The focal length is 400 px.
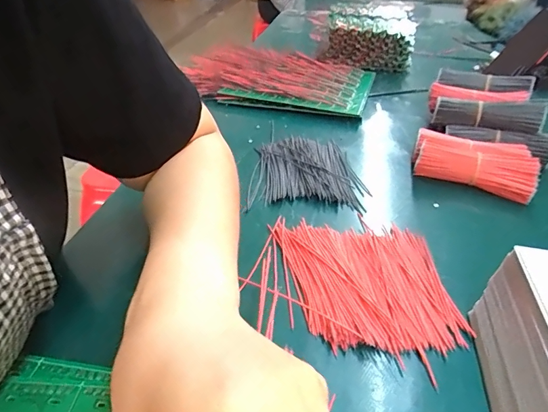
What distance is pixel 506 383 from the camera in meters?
0.232

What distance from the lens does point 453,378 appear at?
25.4 cm

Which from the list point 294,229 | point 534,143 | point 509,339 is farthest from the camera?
point 534,143

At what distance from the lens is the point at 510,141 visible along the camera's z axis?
472mm

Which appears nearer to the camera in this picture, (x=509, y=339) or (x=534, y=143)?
(x=509, y=339)

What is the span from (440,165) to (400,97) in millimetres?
227

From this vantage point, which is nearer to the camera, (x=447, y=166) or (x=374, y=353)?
(x=374, y=353)

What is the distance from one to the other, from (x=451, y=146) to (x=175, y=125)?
1.012 ft

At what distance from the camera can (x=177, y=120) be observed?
28.6cm

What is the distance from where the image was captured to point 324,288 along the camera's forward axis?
30.4cm

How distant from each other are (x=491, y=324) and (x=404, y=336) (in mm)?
57

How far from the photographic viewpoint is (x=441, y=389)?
0.247m

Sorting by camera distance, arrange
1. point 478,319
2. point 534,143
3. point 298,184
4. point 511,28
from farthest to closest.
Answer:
point 511,28 → point 534,143 → point 298,184 → point 478,319

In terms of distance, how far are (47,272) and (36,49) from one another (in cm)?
11.2

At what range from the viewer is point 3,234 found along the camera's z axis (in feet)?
0.616

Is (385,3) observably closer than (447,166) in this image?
No

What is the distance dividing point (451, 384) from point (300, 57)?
1.879ft

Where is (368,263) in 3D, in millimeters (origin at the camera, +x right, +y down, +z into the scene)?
(79, 47, 329)

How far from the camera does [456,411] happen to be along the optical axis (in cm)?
23.6

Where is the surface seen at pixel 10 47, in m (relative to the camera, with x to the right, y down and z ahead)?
(-0.120, -0.072, 0.188)

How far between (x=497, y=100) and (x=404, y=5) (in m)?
0.931

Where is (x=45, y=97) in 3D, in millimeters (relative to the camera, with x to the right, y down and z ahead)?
(-117, -56, 211)

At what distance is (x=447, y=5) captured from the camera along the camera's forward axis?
1204 millimetres
